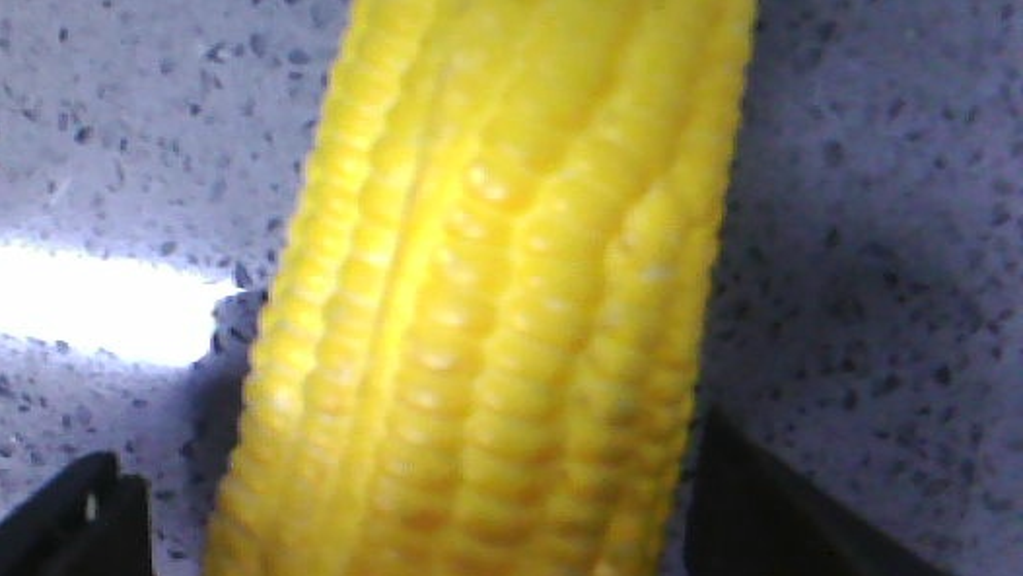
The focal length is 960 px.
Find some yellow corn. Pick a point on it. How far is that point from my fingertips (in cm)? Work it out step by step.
Where the fingertips would meet: at (418, 516), depth ≈ 11.7 cm
Yellow corn: at (432, 543), depth ≈ 9.2 cm
Forward = object depth - fingertip depth = 9.2 - 11.7 = -2.5 cm
Right of the fingertips ≈ 0.1 cm
Down from the fingertips ≈ -0.4 cm
Distance = sqrt(forward^2 + right^2 + down^2) = sqrt((-2.5)^2 + 0.1^2 + (-0.4)^2) = 2.5 cm
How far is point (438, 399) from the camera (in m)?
0.09
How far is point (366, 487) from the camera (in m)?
0.09
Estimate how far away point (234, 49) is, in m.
0.13
